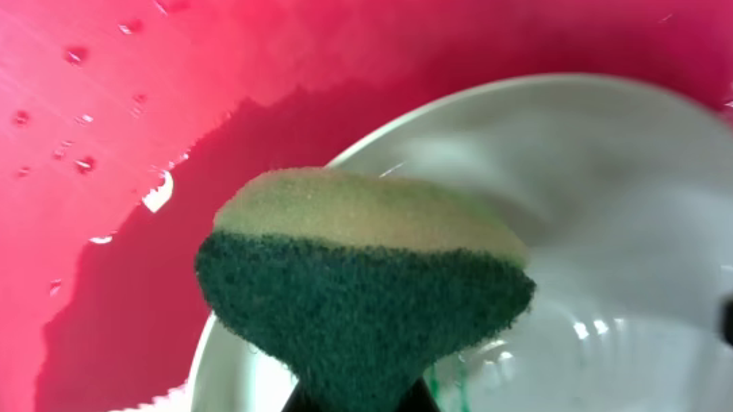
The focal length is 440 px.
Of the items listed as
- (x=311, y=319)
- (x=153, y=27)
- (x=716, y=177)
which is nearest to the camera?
(x=311, y=319)

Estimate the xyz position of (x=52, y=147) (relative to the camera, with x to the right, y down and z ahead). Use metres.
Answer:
(-0.085, -0.016, 0.118)

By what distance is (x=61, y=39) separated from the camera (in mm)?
113

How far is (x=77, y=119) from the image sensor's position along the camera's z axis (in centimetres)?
11.7

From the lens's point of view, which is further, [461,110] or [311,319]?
[461,110]

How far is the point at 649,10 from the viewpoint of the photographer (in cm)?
13.3

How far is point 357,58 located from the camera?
0.124m

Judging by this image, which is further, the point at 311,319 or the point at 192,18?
the point at 192,18

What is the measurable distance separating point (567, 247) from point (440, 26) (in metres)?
0.077

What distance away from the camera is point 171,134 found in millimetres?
121

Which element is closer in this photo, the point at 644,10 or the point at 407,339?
the point at 407,339

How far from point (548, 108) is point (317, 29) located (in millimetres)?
68

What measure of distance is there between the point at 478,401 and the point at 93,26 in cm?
15.6

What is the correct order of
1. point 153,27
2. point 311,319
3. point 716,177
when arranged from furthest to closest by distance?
point 716,177 > point 153,27 > point 311,319

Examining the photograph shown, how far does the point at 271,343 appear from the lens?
0.203ft

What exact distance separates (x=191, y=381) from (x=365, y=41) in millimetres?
114

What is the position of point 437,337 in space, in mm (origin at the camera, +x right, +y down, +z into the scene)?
(10, 19, 65)

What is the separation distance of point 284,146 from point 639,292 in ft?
0.400

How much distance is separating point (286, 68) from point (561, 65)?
8.2 cm

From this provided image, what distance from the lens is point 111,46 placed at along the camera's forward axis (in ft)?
0.378

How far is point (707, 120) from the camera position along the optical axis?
0.140 m

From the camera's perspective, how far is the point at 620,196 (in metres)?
0.132

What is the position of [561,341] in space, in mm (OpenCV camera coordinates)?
(63, 44, 141)
